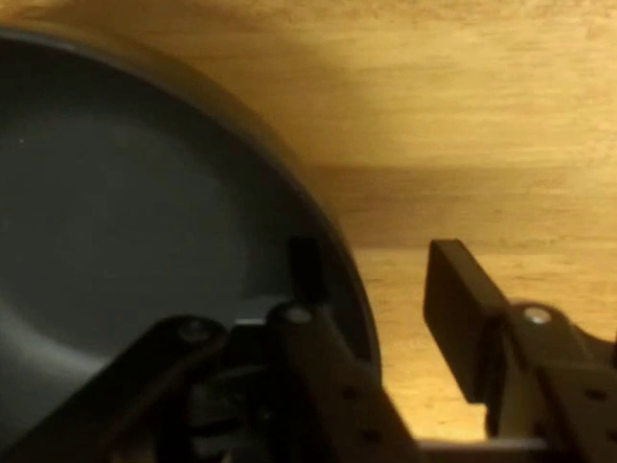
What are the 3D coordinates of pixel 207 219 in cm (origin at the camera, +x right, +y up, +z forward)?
(-3.2, 0.4, 22.2)

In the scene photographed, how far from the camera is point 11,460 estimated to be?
88mm

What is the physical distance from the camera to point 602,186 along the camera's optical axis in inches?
8.22

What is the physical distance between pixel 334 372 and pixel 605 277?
0.149 metres

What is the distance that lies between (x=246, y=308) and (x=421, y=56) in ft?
0.321

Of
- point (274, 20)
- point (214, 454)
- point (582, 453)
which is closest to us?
point (582, 453)

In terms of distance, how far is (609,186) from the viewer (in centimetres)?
20.9

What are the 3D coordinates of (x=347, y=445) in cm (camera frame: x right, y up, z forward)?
(0.5, -2.6, 8.8)

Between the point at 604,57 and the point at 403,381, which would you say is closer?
the point at 604,57

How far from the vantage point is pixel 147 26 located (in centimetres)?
19.1

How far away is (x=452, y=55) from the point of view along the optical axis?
192 millimetres

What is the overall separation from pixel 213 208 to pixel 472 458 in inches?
5.46

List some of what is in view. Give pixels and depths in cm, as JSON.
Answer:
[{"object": "black bowl", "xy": [92, 219], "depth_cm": 22.4}]

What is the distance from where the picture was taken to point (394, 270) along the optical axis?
8.90 inches

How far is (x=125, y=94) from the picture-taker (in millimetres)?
195

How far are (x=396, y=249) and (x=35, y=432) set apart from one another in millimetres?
146

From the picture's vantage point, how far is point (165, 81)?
13.9 cm

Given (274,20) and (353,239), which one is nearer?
(274,20)
